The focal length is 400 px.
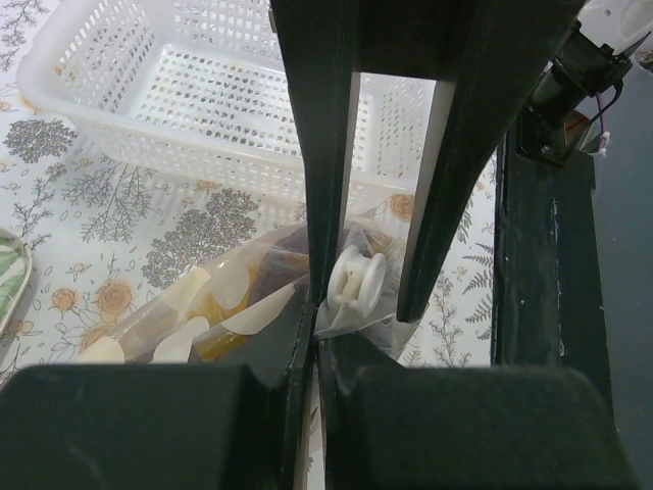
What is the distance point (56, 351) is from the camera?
0.31 metres

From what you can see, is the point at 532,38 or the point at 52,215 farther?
the point at 52,215

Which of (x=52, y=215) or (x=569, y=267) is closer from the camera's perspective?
(x=52, y=215)

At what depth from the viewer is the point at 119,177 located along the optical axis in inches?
15.62

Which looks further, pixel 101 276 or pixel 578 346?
pixel 578 346

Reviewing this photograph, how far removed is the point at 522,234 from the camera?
0.47 metres

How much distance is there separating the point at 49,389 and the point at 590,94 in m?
0.63

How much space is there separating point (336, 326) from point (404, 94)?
419mm

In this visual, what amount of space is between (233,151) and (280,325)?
0.761ft

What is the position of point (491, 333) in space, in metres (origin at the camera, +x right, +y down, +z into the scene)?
(0.173, 0.085, 0.399)

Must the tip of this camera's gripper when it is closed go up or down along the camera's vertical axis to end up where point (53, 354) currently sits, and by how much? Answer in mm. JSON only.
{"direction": "down", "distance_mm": 66}

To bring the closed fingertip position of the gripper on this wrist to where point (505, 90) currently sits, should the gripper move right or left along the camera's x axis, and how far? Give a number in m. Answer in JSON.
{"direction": "right", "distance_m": 0.038}

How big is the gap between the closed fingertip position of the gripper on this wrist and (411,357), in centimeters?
25.2

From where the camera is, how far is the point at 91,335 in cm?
32.4

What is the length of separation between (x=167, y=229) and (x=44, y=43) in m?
0.18

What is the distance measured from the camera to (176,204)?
395mm

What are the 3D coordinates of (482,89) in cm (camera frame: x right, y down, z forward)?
(3.2, -3.1, 7.7)

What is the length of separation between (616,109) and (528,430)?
2.608ft

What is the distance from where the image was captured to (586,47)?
46.3 centimetres

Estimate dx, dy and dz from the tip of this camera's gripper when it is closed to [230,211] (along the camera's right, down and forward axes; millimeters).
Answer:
(-88, -55, 254)

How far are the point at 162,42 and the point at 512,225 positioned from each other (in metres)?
0.48

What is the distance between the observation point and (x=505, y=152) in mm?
531

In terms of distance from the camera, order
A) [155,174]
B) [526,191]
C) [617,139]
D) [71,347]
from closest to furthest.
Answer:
[71,347] < [155,174] < [526,191] < [617,139]

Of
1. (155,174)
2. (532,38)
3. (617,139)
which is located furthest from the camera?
(617,139)

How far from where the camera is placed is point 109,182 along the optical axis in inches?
15.42

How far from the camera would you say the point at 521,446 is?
3.0 cm

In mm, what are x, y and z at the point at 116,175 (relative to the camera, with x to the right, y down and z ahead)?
(-202, -74, 397)
